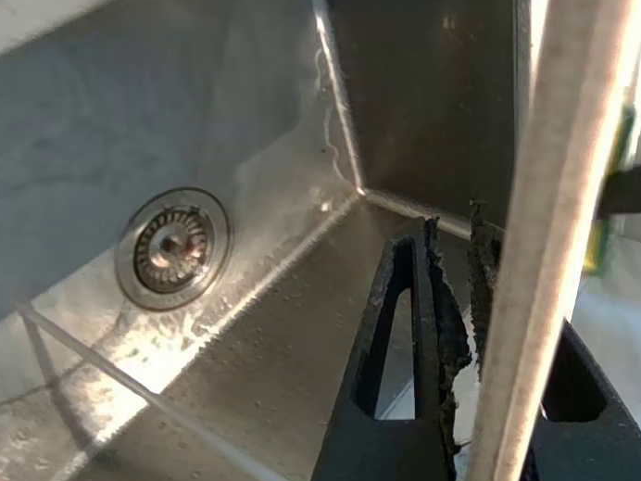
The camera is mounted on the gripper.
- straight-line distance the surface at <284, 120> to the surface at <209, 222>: 12.3 centimetres.
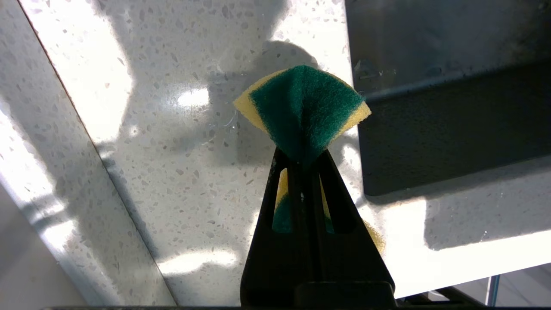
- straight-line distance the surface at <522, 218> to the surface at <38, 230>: 31.9 centimetres.
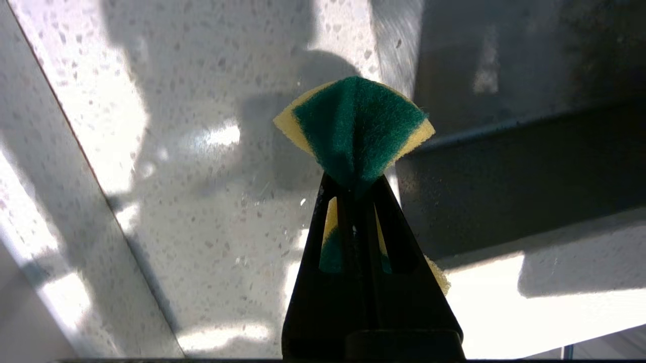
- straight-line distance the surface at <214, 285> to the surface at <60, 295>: 7.8 centimetres.
